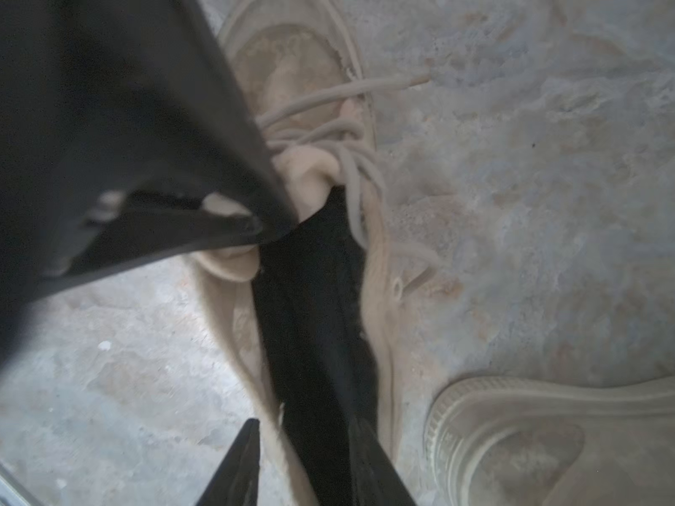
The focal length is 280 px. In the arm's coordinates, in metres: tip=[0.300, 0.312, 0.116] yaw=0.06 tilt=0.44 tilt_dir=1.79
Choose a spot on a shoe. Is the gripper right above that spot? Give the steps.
Shoe: pixel (525, 443)
Going straight down, the gripper lands at: (316, 343)
Error right in the picture ≈ 0.103 m
Error up in the picture ≈ -0.027 m
Picture right, in the arm's axes = (cos(yaw), sin(yaw)) = (cos(0.06), sin(0.06)) = (0.998, 0.060)
Picture up, in the arm's axes = (-sin(yaw), cos(yaw)) = (-0.060, 0.998)
Move = error right · picture right + error up · picture up = 0.103 · (0.998, 0.060) + (-0.027) · (-0.060, 0.998) = (0.104, -0.021) m
New position = tip + move = (0.300, 0.312) + (0.104, -0.021) = (0.404, 0.291) m
Distance to move = √(0.104² + (-0.021)²) = 0.106 m
Lined up (within 0.02 m)? 0.106 ≥ 0.02, so no
